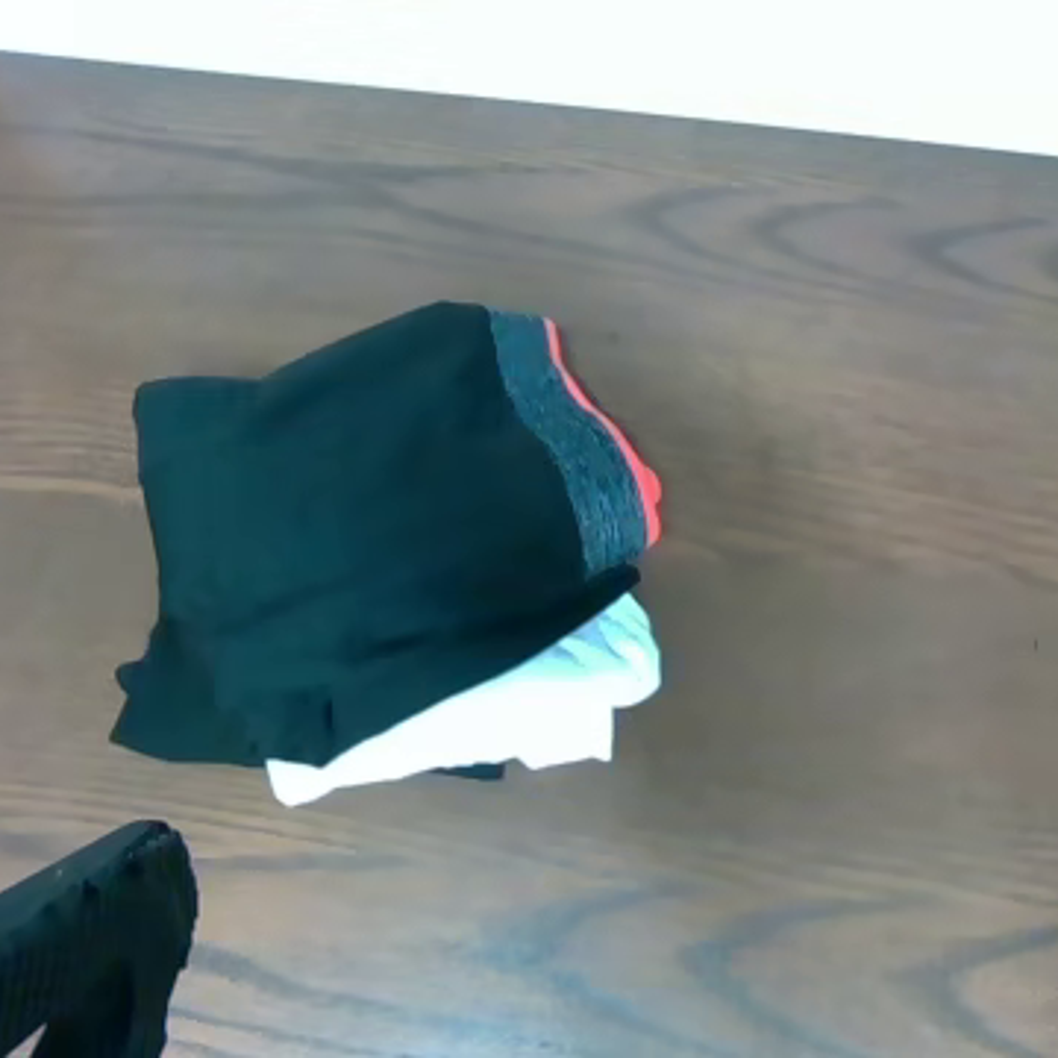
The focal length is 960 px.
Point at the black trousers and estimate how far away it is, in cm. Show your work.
Position in the image: (345, 530)
Edge pixels: (161, 595), (628, 464)
Size in pixels = √((628 − 161)² + (595 − 464)²) = 485 px
Real size ≈ 22.7 cm
Depth = focal length × real size ÷ size in pixels = 960 × 22.7 ÷ 485 = 44.9 cm
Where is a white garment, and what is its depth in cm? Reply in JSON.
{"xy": [539, 706], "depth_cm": 47.5}
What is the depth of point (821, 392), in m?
0.61
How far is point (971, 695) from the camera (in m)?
0.53
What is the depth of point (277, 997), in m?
0.46
